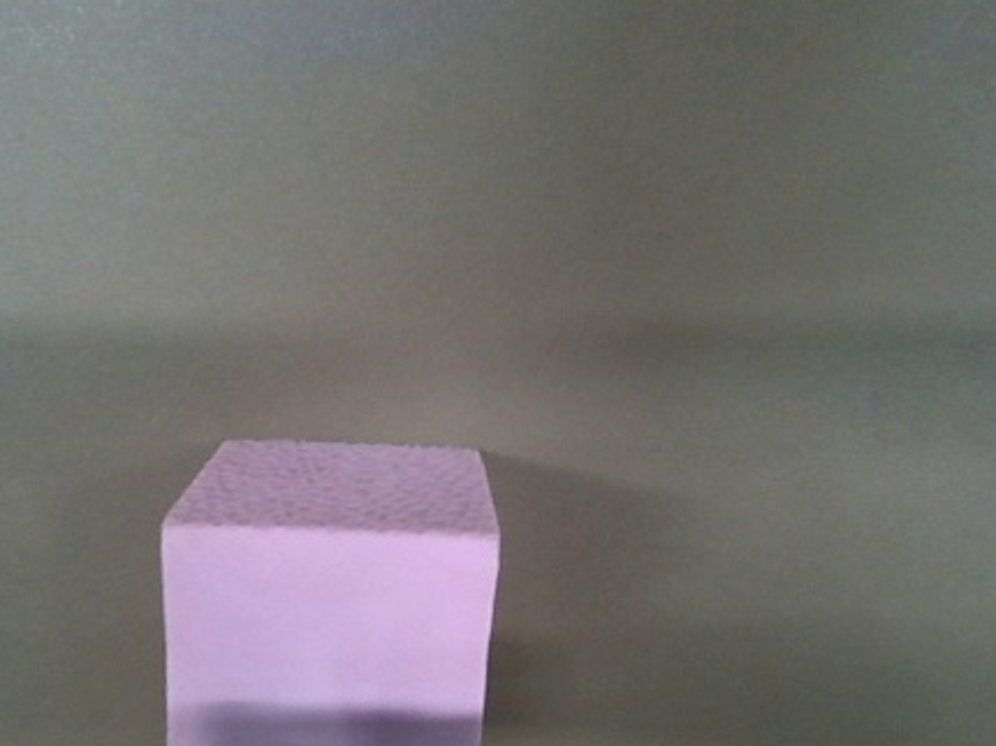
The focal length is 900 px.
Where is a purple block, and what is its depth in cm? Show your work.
Location: (330, 568)
Edges: (168, 633), (488, 638)
Size in pixels = √((488 - 168)² + (638 - 633)²) = 320 px
True size ≈ 5.7 cm
Depth = focal length · true size / size in pixels = 900 · 5.7 / 320 = 16.0 cm
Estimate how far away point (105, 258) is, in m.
0.198
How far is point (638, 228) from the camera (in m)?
0.198
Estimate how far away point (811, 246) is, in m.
0.200
